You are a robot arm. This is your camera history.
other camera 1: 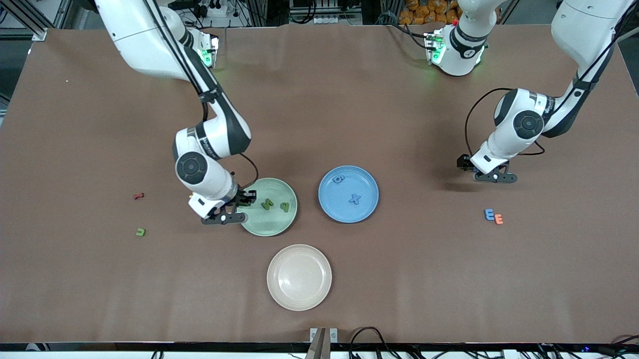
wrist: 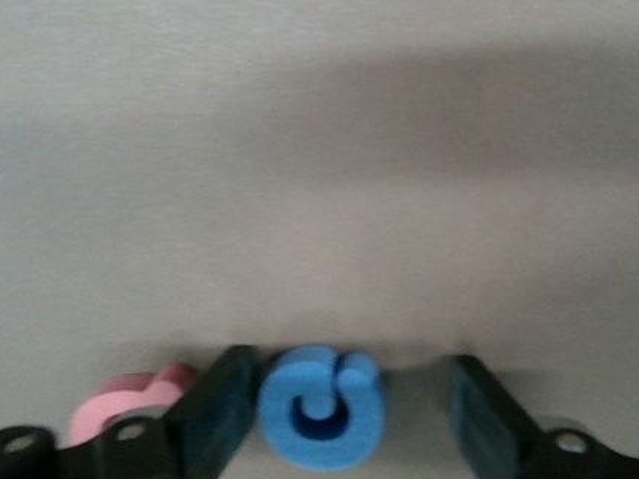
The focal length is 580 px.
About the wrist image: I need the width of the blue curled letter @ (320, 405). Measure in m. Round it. 0.03 metres
